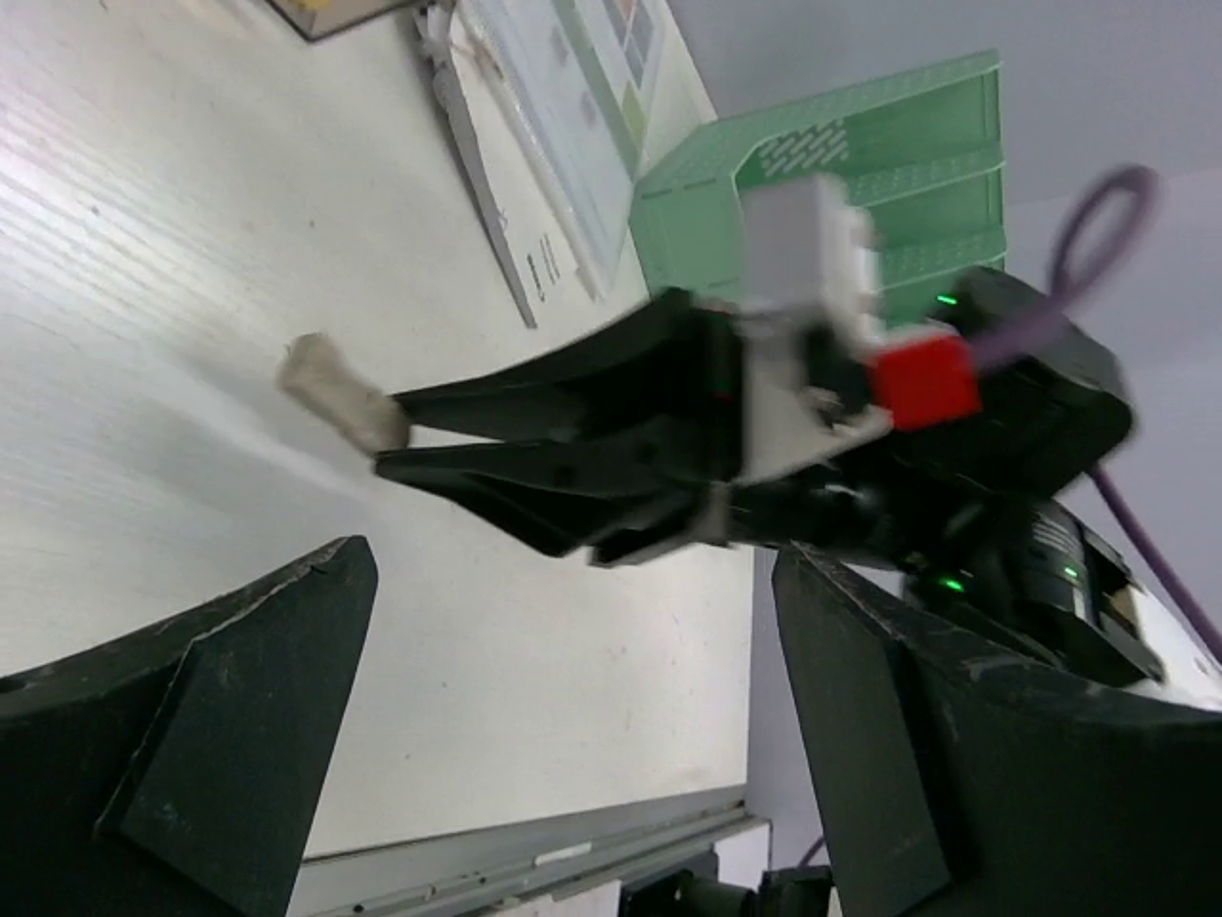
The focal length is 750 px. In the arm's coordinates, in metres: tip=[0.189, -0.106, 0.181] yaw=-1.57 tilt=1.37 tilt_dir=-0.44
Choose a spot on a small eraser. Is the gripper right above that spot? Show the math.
Small eraser: pixel (316, 377)
Where the gripper would land: (73, 568)
Gap right in the picture ≈ 0.034 m
Gap up in the picture ≈ 0.061 m
Picture right, in the arm's axes = (cos(yaw), sin(yaw)) = (cos(-1.57), sin(-1.57)) = (0.001, -1.000)
Picture up, in the arm's axes = (-sin(yaw), cos(yaw)) = (1.000, 0.001)
Move = gap right × picture right + gap up × picture up = 0.034 × (0.001, -1.000) + 0.061 × (1.000, 0.001) = (0.061, -0.034) m
Goal = tip + move = (0.189, -0.106) + (0.061, -0.034) = (0.250, -0.140) m
Length of the move = √(0.061² + (-0.034)²) = 0.070 m
Lined up (within 0.02 m)? 0.070 ≥ 0.02, so no
